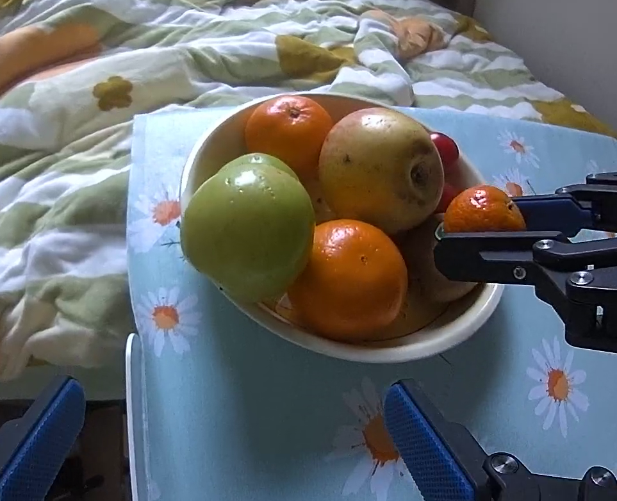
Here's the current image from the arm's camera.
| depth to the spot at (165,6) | 27.4 inches |
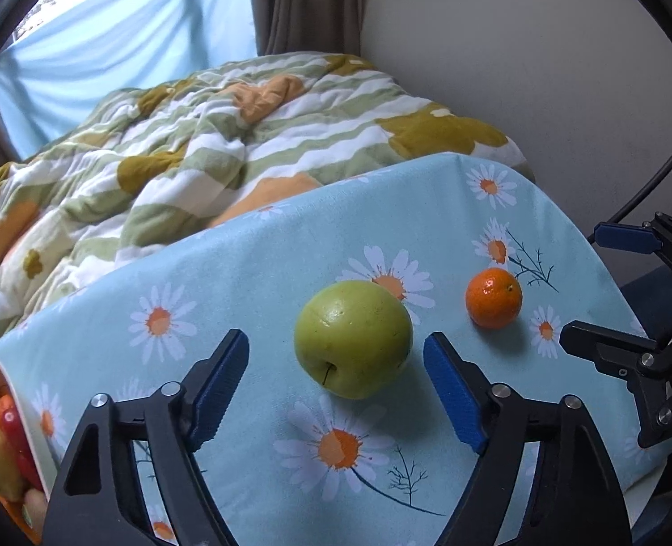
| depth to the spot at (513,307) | 5.3 inches |
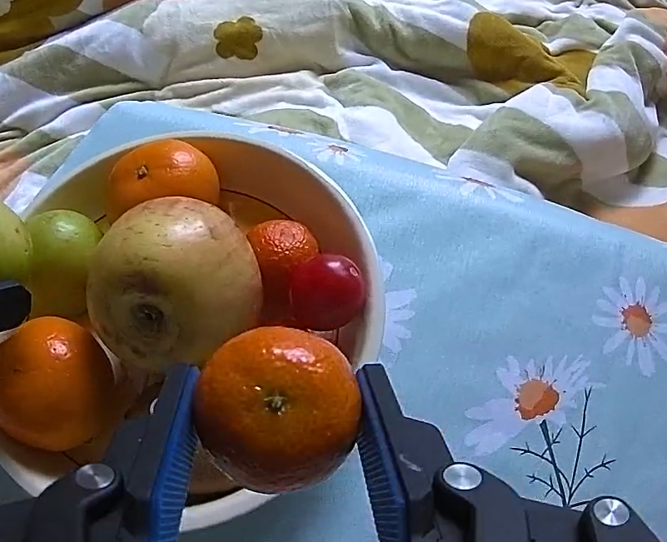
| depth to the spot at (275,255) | 8.5 inches |
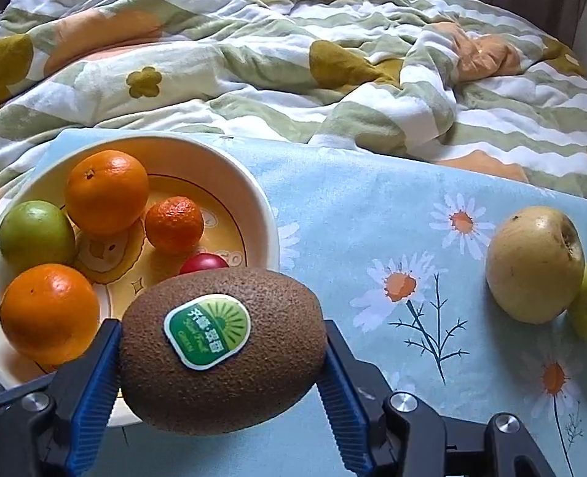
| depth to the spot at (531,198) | 10.8 inches |
